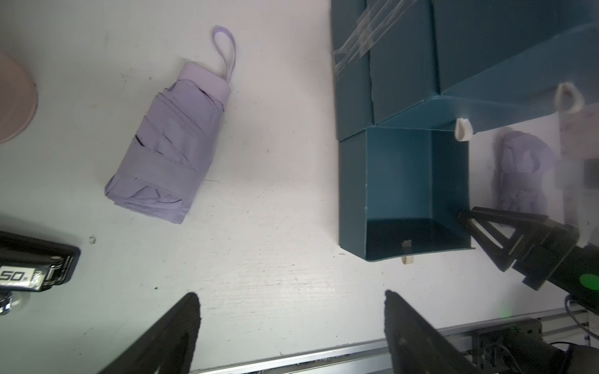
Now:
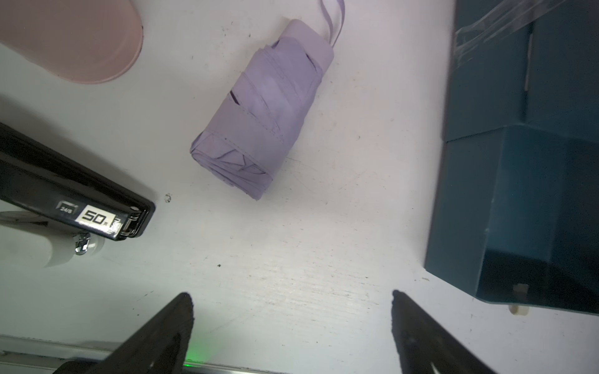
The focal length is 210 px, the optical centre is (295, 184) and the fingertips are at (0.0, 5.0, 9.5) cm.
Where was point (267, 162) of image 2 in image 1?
[181, 190]
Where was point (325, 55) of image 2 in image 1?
[221, 90]
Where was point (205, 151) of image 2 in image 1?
[118, 192]
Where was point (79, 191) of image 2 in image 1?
out of view
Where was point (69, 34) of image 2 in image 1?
out of view
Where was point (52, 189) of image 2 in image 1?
out of view
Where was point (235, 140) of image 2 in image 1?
[146, 178]
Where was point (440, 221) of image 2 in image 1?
[343, 206]
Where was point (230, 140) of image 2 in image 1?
[140, 179]
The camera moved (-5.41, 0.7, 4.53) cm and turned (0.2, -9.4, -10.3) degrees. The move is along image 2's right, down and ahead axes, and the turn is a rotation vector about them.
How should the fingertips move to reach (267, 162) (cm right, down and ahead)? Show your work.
Match in image 1: (181, 190)
Lens distortion: small
Without the rotation = (181, 190) rotated by (-0.2, 9.4, 10.3) degrees = (223, 174)
Shift in x = 223 - 267 = -44 px
Pixels from centre = 223 - 295 = -72 px
Depth = (focal length * move right - pixels from centre * move ahead) / shift = (210 * (-5.41) - (-72) * 4.53) / (-44) = (-1136.1 - (-326.16)) / (-44) = -809.94 / (-44) = 18.4 cm
Right of the camera = (x - centre x) * depth / focal length = (267 - 295) * 18.4 / 210 = -2.5 cm
Down from the camera = (y - centre y) * depth / focal length = (162 - 184) * 18.4 / 210 = -1.9 cm
Offset = (right, down, depth) - fingertips = (-2.5, -1.9, 18.4) - (0.0, 5.0, 9.5) = (-2.5, -6.9, 8.9) cm
Between the fingers? no
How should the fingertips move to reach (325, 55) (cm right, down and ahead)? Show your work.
Match in image 1: (221, 90)
Lens distortion: small
Without the rotation = (221, 90) rotated by (-0.2, 9.4, 10.3) degrees = (275, 86)
Shift in x = 275 - 325 = -50 px
Pixels from centre = 275 - 295 = -20 px
Depth = (focal length * move right - pixels from centre * move ahead) / shift = (210 * (-5.41) - (-20) * 4.53) / (-50) = (-1136.1 - (-90.6)) / (-50) = -1045.5 / (-50) = 20.9 cm
Right of the camera ≈ 3.0 cm
Down from the camera ≈ -12.0 cm
Offset = (right, down, depth) - fingertips = (3.0, -12.0, 20.9) - (0.0, 5.0, 9.5) = (3.0, -17.0, 11.4) cm
Between the fingers? no
